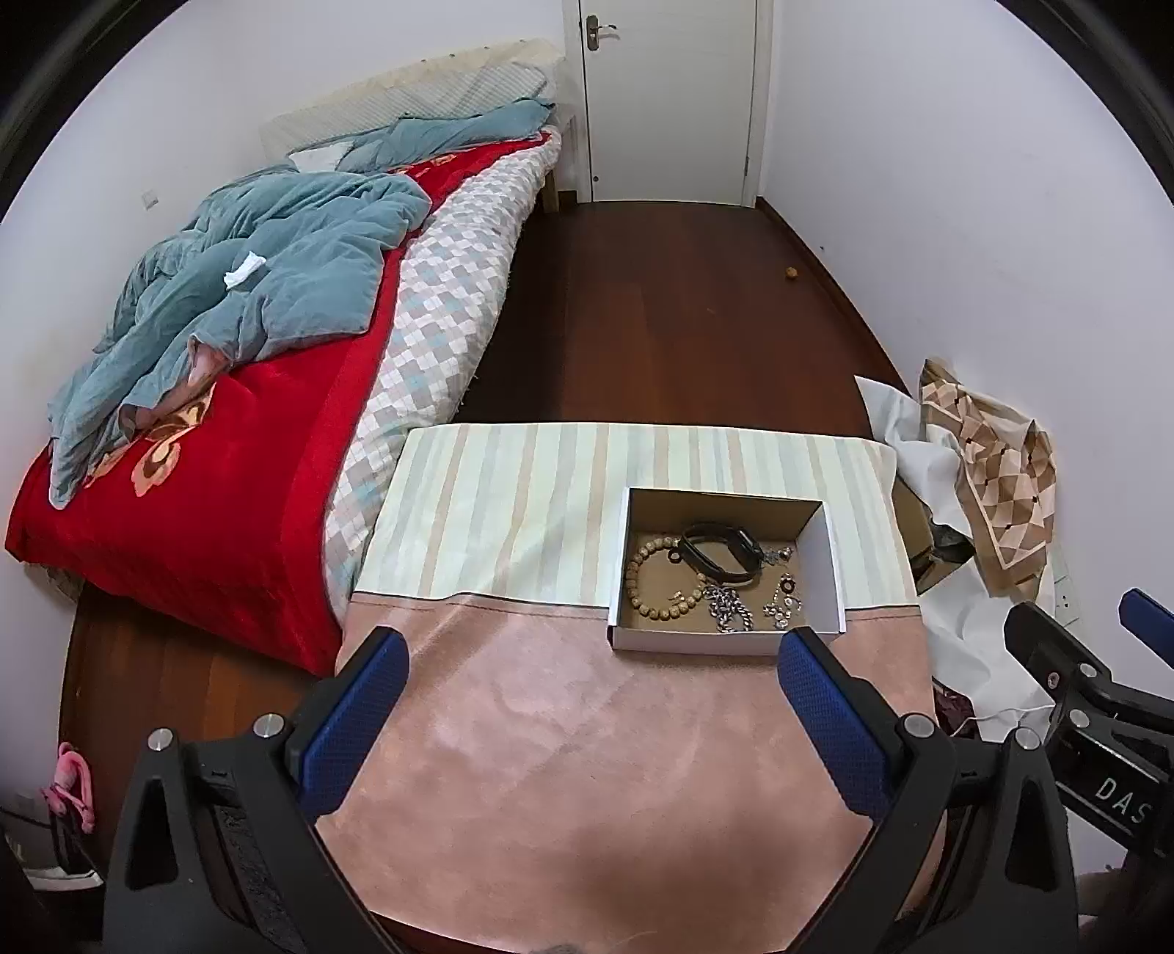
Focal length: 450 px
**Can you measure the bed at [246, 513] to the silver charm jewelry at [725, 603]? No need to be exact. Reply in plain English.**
Approximately 50 cm.

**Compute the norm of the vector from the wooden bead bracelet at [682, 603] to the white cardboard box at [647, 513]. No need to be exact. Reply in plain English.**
9 cm

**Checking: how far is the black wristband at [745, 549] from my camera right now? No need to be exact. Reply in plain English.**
38 cm, roughly.

